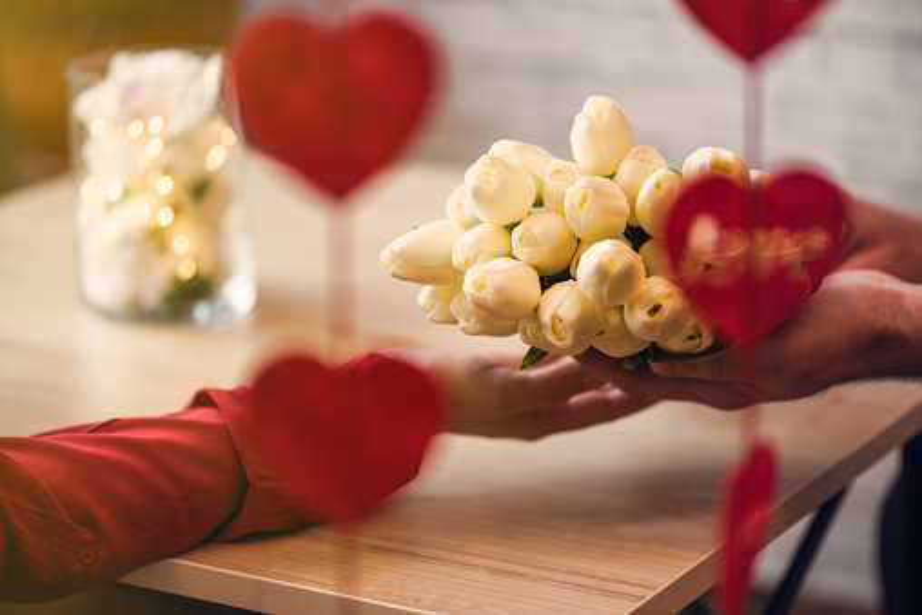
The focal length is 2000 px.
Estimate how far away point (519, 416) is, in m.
1.332
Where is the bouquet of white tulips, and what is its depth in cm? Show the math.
Pixel: (567, 245)
Edge pixels: (385, 263), (723, 242)
Apparent size = √((723 - 385)² + (263 - 242)²) = 339 px
Actual size ≈ 19.4 cm
Distance = focal length · actual size / apparent size = 2000 · 19.4 / 339 = 114.5 cm
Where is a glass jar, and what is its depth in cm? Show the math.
Pixel: (158, 189)
Edge pixels: (133, 51), (180, 320)
Apparent size = √((180 - 133)² + (320 - 51)²) = 273 px
Actual size ≈ 22.0 cm
Distance = focal length · actual size / apparent size = 2000 · 22.0 / 273 = 161.2 cm
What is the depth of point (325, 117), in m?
0.901
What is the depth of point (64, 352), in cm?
156.8
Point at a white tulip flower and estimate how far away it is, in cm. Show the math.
Pixel: (423, 254)
Edge pixels: (387, 269), (463, 233)
Apparent size = √((463 - 387)² + (269 - 233)²) = 84 px
Actual size ≈ 5.0 cm
Distance = focal length · actual size / apparent size = 2000 · 5.0 / 84 = 119.0 cm
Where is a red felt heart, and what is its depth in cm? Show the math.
Pixel: (333, 93)
Edge pixels: (231, 89), (432, 97)
Apparent size = √((432 - 231)² + (97 - 89)²) = 201 px
Actual size ≈ 9.1 cm
Distance = focal length · actual size / apparent size = 2000 · 9.1 / 201 = 90.5 cm
